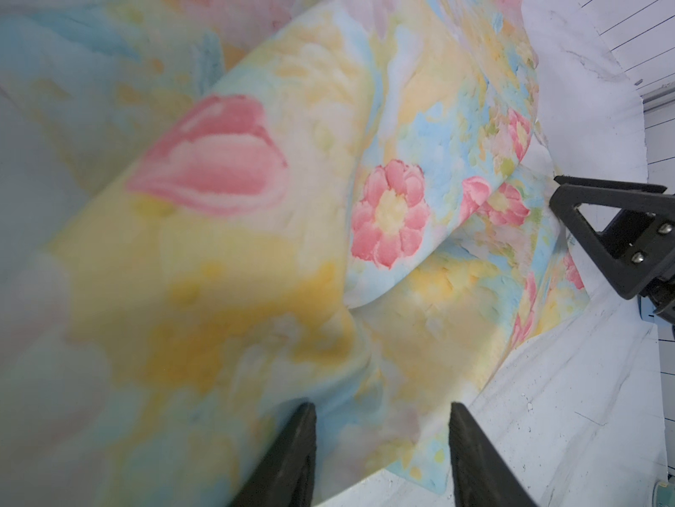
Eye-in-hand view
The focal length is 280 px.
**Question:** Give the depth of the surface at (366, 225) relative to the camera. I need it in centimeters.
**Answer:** 11.9 centimeters.

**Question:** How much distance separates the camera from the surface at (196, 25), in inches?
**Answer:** 4.9 inches.

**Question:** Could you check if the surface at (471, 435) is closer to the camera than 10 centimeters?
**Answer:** Yes.

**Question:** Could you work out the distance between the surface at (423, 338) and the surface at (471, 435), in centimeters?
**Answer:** 6.3 centimeters.

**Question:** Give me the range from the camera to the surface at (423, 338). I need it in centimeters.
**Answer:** 13.5 centimeters.

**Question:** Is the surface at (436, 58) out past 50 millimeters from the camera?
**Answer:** Yes.

